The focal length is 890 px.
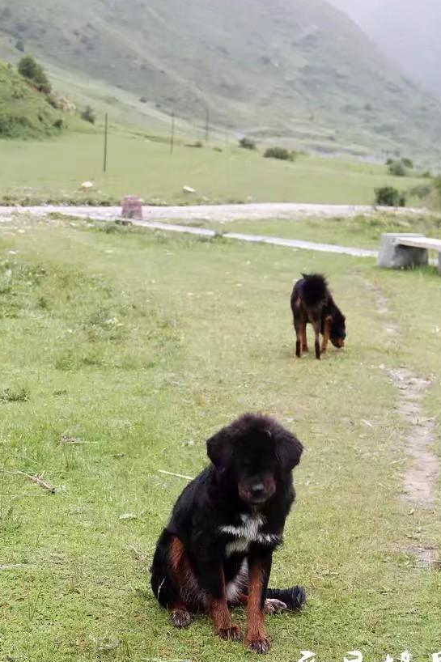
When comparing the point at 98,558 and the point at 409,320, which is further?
the point at 409,320

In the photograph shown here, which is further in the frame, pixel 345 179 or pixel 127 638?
pixel 345 179

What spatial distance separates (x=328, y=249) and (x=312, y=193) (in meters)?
18.4

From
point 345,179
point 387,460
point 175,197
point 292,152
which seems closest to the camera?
point 387,460

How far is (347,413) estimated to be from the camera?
1073cm

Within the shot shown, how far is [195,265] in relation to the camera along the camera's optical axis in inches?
882

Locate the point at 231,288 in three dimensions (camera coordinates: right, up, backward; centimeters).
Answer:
(23, 92, -1925)

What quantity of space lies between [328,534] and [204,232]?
2178 centimetres

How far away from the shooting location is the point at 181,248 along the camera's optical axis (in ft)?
82.1

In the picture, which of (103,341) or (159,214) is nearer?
(103,341)

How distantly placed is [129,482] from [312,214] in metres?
30.1

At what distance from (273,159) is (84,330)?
42.6 meters

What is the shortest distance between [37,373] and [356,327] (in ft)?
22.3

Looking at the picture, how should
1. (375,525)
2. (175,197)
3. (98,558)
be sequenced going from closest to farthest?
(98,558) → (375,525) → (175,197)

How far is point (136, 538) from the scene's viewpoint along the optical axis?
21.6ft

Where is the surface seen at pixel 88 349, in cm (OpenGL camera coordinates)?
(-185, -26, -1257)

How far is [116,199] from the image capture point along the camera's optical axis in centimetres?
3619

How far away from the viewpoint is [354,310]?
18.0 meters

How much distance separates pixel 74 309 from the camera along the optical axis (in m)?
15.2

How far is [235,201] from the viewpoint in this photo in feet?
135

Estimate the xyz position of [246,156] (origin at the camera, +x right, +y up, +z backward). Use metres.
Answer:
(1.59, 10.73, -54.84)

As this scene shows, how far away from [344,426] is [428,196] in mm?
37710

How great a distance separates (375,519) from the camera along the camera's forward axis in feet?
24.4
